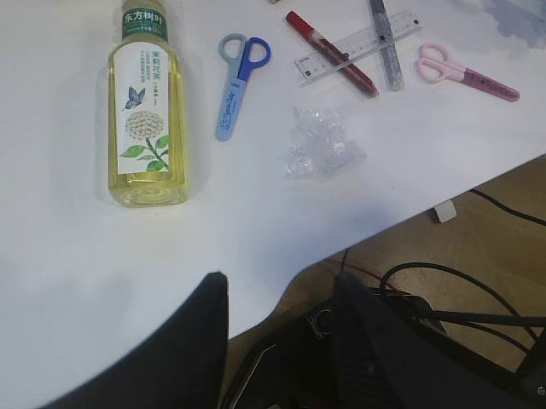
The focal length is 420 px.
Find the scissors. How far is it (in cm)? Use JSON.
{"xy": [450, 68], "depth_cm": 47.4}
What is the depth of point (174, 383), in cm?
6.8
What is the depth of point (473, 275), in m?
1.225
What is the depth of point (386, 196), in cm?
41.7
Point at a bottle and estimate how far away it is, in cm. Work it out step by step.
Location: (147, 138)
Edges: (109, 103), (183, 103)
Apparent size = 183 - 109 = 74 px
Actual size ≈ 6.1 cm
Distance = focal length * actual size / apparent size = 420 * 6.1 / 74 = 34.6 cm
